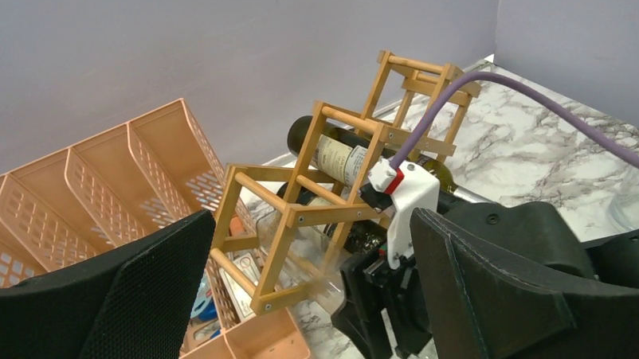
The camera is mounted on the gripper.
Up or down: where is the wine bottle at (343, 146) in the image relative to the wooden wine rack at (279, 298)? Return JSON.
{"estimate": "up"}

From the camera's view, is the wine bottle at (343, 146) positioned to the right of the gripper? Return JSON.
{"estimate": true}

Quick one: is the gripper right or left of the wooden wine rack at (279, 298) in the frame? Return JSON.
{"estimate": "right"}

